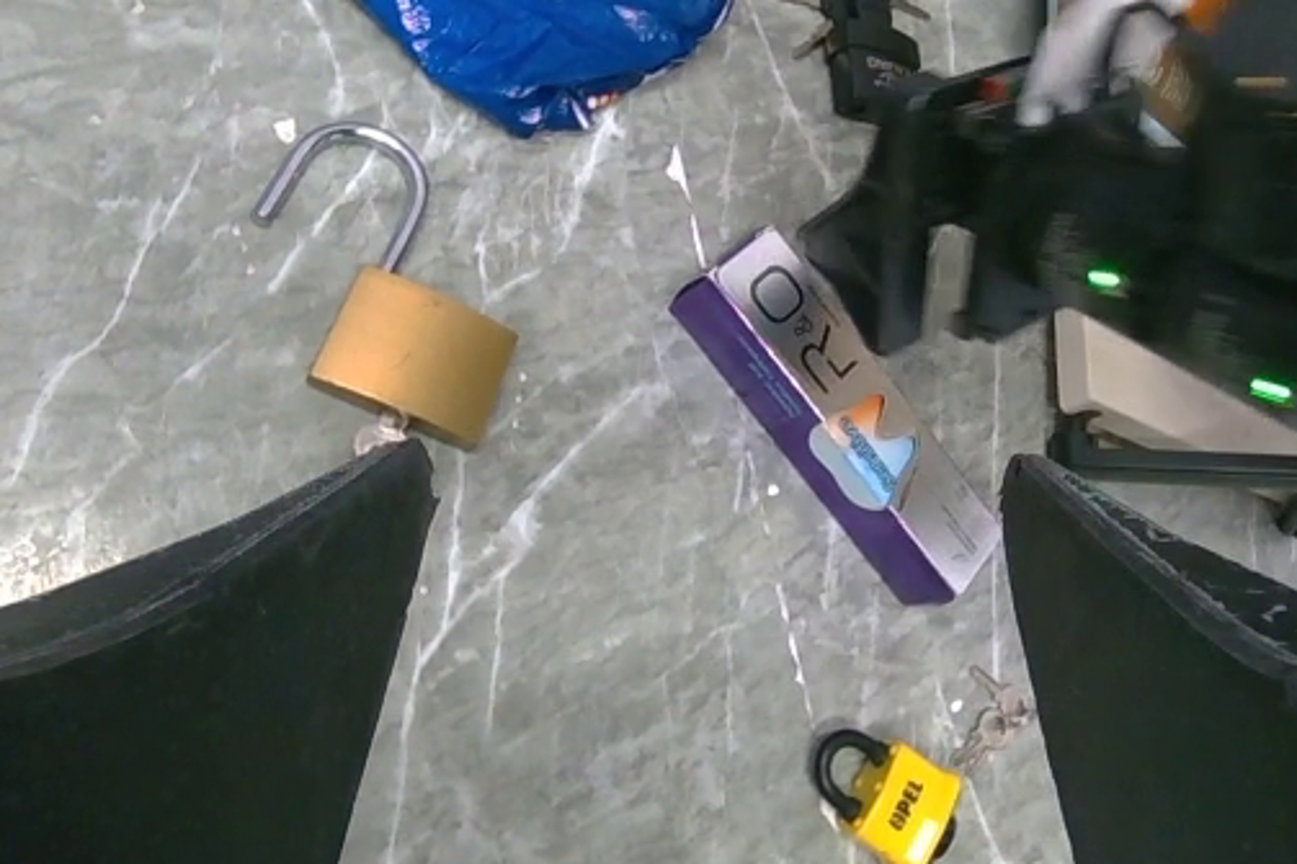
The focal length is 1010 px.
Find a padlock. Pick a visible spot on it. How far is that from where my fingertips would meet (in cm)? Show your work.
Where the fingertips would meet: pixel (714, 472), depth ≈ 14.9 cm
Padlock: pixel (898, 808), depth ≈ 42.8 cm
Forward = object depth - fingertip depth = 42.8 - 14.9 = 27.9 cm
Right of the fingertips ≈ 6.7 cm
Down from the fingertips ≈ 17.7 cm
Distance = sqrt(forward^2 + right^2 + down^2) = sqrt(27.9^2 + 6.7^2 + 17.7^2) = 33.7 cm
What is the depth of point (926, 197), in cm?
32.4
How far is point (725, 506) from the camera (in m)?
0.46
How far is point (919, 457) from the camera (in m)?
0.47
